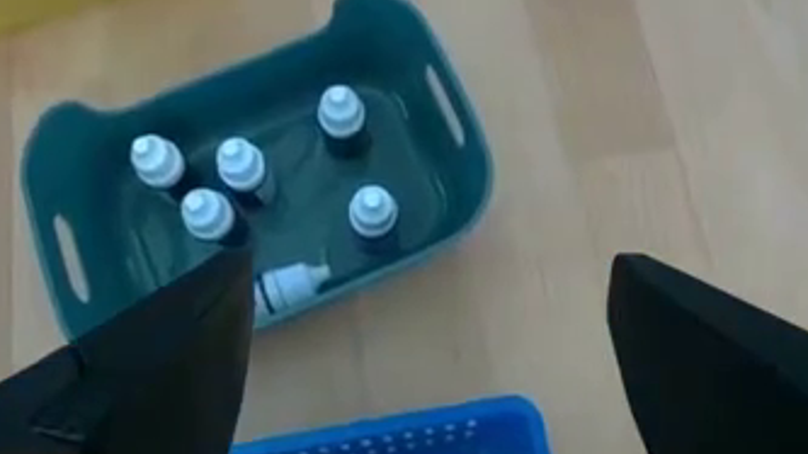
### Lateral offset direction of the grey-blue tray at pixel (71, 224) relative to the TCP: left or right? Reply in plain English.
Relative to my fingers, the grey-blue tray at pixel (71, 224) is on my left.

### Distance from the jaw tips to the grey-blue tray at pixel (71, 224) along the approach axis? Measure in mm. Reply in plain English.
The gripper's remaining advance to be level with the grey-blue tray at pixel (71, 224) is 166 mm.

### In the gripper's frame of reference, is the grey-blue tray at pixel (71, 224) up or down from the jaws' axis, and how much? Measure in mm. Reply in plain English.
The up/down offset of the grey-blue tray at pixel (71, 224) from the tool axis, in the end effector's frame, is 70 mm down.

